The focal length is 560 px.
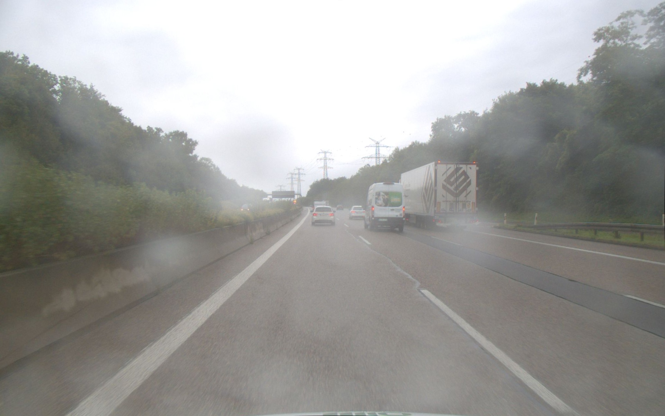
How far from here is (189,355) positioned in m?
5.70

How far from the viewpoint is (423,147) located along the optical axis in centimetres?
3199

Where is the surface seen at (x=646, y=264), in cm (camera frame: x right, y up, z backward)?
(844, -156, -1531)

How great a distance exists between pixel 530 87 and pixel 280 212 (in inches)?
1431

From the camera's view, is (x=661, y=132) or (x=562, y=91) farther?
(x=562, y=91)

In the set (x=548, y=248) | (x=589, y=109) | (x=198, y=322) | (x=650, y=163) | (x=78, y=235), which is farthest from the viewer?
(x=589, y=109)

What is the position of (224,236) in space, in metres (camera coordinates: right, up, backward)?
(-3.39, -0.91, -16.80)

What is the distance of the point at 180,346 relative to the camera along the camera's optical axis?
6.04 metres

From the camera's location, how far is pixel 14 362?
16.5 feet

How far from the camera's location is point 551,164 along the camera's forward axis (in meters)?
57.2

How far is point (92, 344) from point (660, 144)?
4562 centimetres

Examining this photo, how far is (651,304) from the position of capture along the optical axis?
888cm

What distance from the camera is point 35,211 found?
5.93 meters

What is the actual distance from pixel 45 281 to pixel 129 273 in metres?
2.56

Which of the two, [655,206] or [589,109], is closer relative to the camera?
[655,206]

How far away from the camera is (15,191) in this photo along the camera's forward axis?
5751mm

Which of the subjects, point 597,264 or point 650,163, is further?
point 650,163

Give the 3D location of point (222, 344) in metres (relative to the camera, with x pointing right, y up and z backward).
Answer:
(-1.27, -1.47, -6.18)

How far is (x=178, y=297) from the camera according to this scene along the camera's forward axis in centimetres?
921

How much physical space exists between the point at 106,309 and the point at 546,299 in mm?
6821

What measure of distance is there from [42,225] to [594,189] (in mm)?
50470

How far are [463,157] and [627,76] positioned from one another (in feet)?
76.0

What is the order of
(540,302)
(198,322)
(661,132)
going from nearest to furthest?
(198,322) < (540,302) < (661,132)
